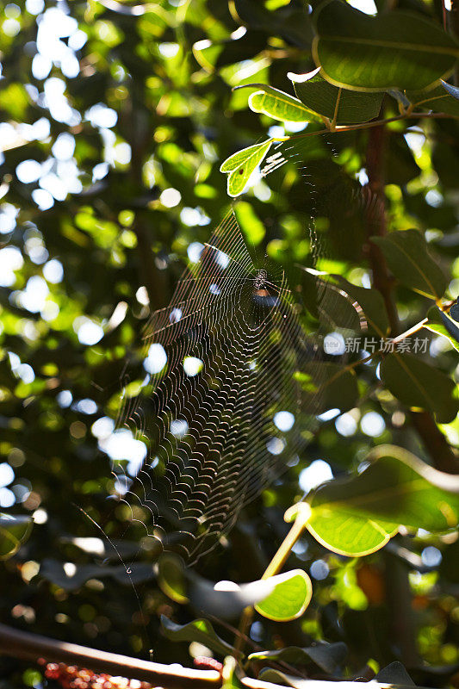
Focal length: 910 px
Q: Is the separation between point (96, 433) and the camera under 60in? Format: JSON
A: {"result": true}
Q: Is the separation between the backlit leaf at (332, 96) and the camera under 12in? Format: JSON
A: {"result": false}
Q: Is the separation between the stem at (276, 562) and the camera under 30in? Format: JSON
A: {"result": true}
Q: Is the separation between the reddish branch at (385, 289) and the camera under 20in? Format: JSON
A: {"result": false}
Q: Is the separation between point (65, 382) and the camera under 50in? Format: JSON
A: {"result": true}
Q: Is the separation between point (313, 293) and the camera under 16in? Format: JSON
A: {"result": false}
